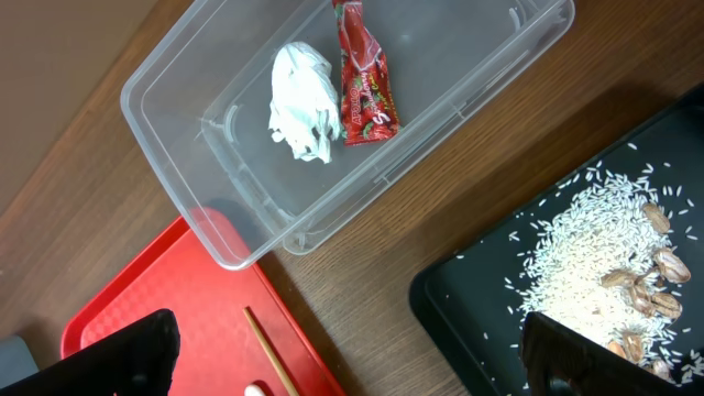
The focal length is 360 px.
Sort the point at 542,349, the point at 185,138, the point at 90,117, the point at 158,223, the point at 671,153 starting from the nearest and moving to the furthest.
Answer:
the point at 542,349 < the point at 671,153 < the point at 185,138 < the point at 158,223 < the point at 90,117

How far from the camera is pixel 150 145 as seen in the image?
0.28m

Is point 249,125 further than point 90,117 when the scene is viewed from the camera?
No

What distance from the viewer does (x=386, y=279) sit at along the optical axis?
32.7cm

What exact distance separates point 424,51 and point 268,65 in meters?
0.15

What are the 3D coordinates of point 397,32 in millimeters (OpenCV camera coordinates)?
(44, -149, 323)

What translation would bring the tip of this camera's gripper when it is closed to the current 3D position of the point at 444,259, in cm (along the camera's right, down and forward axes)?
(8.4, 1.9, 21.6)

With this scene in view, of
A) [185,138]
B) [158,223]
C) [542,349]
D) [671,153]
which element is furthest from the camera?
[158,223]

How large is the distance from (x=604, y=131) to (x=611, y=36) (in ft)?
0.24

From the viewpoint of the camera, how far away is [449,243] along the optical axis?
311mm

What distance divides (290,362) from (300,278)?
0.08m

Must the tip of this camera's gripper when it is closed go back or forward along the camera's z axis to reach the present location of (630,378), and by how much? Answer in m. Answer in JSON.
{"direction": "back", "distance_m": 0.034}

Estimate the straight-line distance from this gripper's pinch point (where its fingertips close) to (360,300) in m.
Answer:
0.25

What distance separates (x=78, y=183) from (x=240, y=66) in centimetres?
27.4

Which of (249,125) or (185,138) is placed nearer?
(185,138)

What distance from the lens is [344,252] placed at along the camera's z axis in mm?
339

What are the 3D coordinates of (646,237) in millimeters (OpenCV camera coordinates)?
(221, 30, 263)

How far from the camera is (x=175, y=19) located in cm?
40.0

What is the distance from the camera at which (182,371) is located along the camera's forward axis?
1.286 feet

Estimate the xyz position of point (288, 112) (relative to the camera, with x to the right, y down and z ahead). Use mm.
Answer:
(-54, -76, 324)

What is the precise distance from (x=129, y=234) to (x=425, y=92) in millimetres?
371

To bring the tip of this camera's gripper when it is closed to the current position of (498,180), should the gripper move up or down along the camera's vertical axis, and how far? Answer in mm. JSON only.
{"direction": "up", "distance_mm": 48}

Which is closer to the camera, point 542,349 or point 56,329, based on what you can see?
point 542,349

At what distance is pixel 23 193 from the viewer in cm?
47.8

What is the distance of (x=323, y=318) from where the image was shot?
0.34 meters

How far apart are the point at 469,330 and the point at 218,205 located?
26.4 centimetres

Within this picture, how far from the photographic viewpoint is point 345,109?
31.6 cm
